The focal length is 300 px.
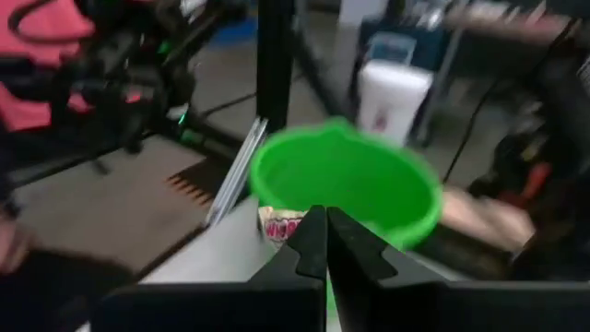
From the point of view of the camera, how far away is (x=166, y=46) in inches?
18.45

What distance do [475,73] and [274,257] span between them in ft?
8.756

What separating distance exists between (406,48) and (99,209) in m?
2.039

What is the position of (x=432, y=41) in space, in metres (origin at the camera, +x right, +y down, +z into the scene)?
(0.868, -0.790, 1.880)

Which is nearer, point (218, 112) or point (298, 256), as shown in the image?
point (298, 256)

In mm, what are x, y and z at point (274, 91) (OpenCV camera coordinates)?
(-26, -94, 373)

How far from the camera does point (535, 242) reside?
31.6 centimetres

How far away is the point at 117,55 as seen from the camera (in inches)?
14.39

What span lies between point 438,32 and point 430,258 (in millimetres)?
1901

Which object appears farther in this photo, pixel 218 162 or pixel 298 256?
pixel 218 162

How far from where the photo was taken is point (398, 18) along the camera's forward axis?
6.440ft

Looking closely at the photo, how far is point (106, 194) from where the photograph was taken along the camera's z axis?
64.08 inches

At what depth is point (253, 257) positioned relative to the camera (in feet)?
1.086

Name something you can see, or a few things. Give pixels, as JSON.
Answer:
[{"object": "wrapper", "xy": [280, 224]}]

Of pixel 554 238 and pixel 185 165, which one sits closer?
pixel 554 238

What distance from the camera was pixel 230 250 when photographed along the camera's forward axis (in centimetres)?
33.6

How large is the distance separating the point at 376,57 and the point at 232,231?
6.469 ft

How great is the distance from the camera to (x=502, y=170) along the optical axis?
165.7cm
